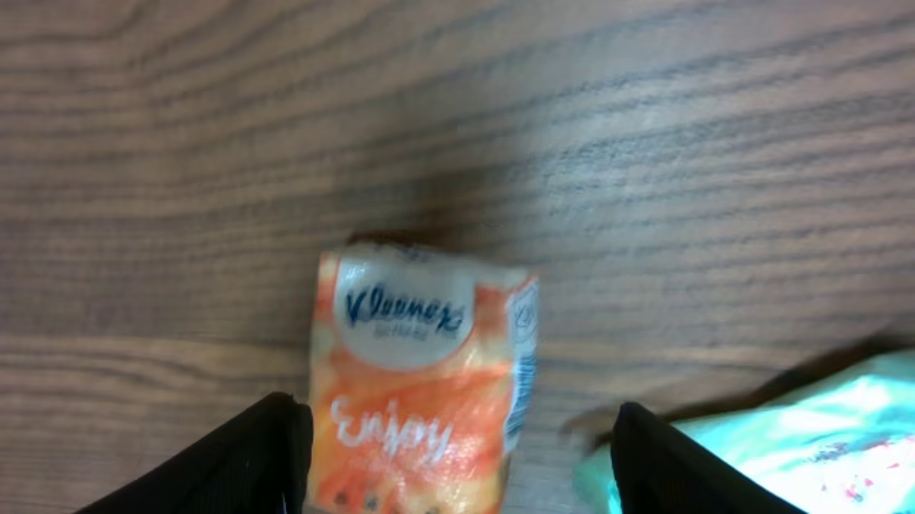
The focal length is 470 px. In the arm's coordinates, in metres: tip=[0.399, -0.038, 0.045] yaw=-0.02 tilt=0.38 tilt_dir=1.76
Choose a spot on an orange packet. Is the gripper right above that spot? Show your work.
Orange packet: pixel (423, 333)
Where the gripper would land: (463, 385)
Offset right in the image ~ -0.010 m
Offset up in the image ~ 0.014 m
Image right, in the arm's axes = (cos(yaw), sin(yaw)) = (cos(-0.02), sin(-0.02)) = (1.000, -0.020)
Image up, in the arm's axes = (-sin(yaw), cos(yaw)) = (0.020, 1.000)
Move = offset right * image right + offset up * image up = -0.010 * (1.000, -0.020) + 0.014 * (0.020, 1.000) = (-0.010, 0.014) m
Goal = tip + move = (0.399, -0.038) + (-0.010, 0.014) = (0.389, -0.024) m
Distance to move = sqrt((-0.010)**2 + 0.014**2) = 0.017 m
Lined up (within 0.02 m)? 0.017 < 0.02, so yes
